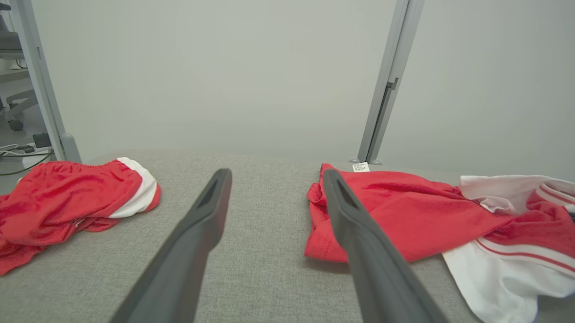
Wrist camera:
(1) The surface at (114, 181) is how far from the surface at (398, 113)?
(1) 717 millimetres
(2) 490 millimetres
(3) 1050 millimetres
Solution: (1)
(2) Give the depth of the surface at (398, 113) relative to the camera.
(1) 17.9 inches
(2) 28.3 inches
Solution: (2)
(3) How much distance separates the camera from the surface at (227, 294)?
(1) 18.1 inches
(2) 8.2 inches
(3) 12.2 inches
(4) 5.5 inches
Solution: (2)
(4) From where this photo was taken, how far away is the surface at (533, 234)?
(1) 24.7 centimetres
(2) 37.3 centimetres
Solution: (1)
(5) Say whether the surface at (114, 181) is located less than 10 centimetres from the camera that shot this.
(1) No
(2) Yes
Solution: (1)
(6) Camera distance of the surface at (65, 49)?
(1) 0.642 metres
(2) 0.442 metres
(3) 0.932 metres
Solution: (1)
